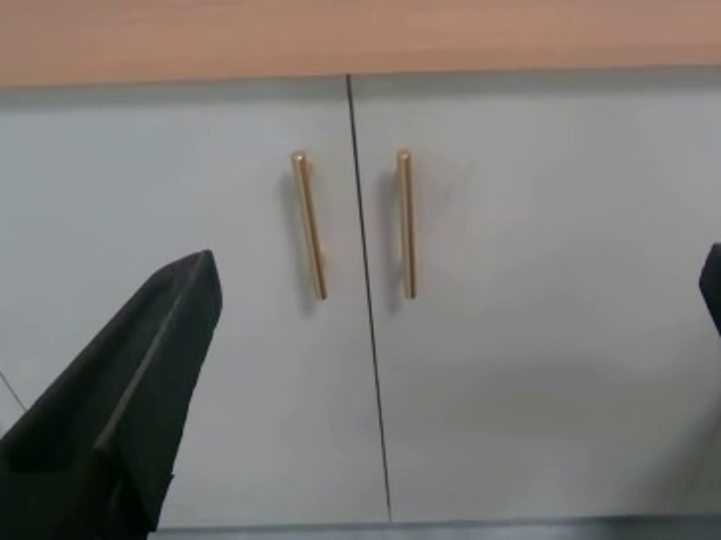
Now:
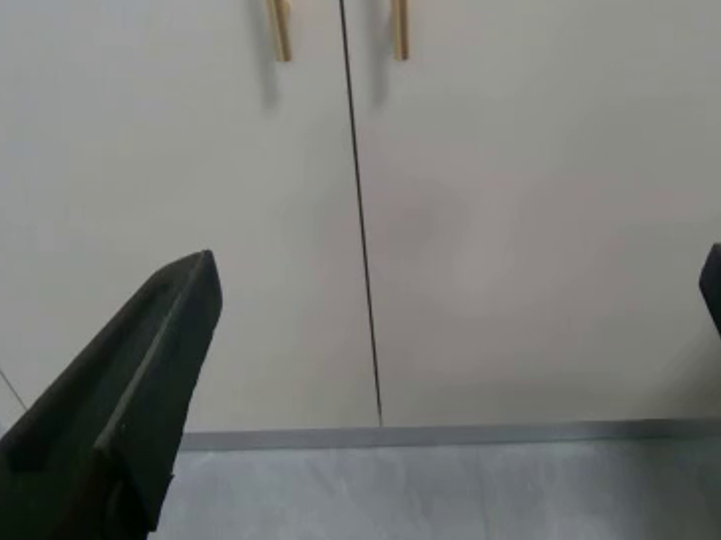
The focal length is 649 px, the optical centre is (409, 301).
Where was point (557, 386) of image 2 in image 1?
[536, 492]
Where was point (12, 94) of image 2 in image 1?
[107, 308]
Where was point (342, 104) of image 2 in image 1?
[363, 314]
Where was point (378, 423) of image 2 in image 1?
[386, 517]
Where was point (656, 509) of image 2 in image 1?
out of view
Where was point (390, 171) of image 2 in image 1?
[400, 355]
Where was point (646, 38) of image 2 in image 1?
[599, 274]
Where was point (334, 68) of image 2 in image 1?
[358, 293]
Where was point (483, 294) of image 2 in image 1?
[474, 432]
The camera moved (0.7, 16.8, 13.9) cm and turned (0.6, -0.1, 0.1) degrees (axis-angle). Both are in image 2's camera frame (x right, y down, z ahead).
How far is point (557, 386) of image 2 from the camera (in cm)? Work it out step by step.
In image 1: (536, 492)
Lens distortion: small
Corrected for the turn = (536, 492) rotated by (-0.6, 0.1, -0.1) degrees = (538, 499)
Shift in y = 499 - 386 = 113 px
Pixels from centre = 499 - 301 = 198 px
Depth = (focal length × move down - pixels from centre × move ahead) / shift = (649 × 16.8 - 198 × 13.9) / 113 = (10903.2 - 2752.2) / 113 = 8151 / 113 = 72.1 cm
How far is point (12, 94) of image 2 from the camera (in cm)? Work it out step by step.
In image 1: (107, 308)
Lens distortion: small
Corrected for the turn = (107, 308) rotated by (-0.6, 0.1, -0.1) degrees = (108, 315)
Shift in y = 315 - 94 = 221 px
Pixels from centre = 315 - 301 = 14 px
Depth = (focal length × move down - pixels from centre × move ahead) / shift = (649 × 16.8 - 14 × 13.9) / 221 = (10903.2 - 194.6) / 221 = 10708.6 / 221 = 48.5 cm
